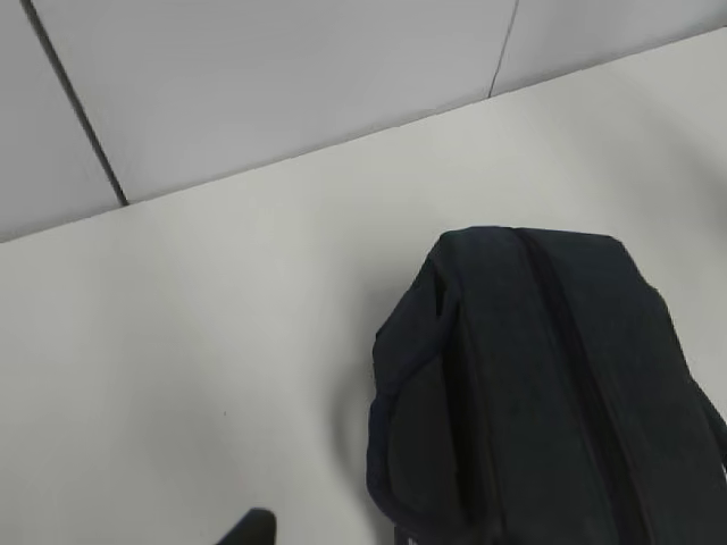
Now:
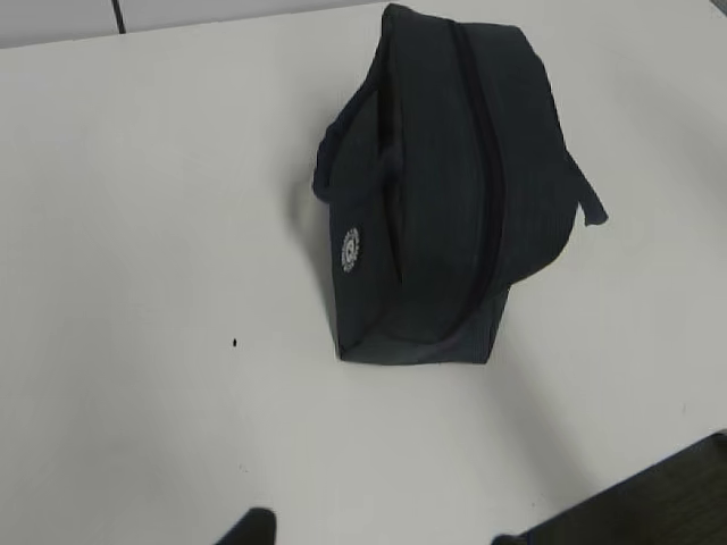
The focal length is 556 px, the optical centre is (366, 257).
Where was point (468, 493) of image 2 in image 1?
out of view
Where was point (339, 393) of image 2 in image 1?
out of view
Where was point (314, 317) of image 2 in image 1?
out of view
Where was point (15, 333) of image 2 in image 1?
out of view
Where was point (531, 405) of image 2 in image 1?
out of view
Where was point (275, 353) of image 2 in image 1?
out of view
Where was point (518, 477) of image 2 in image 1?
out of view
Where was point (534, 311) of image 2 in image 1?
out of view
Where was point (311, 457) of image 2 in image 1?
out of view
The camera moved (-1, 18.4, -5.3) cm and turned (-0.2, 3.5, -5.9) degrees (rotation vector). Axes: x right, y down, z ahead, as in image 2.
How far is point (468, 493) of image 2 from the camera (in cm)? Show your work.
In image 1: out of view, so can't triangulate
Depth by eye ≈ 39.3 cm
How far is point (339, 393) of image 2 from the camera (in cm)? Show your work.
In image 1: out of view, so can't triangulate
Depth by eye ≈ 41.0 cm
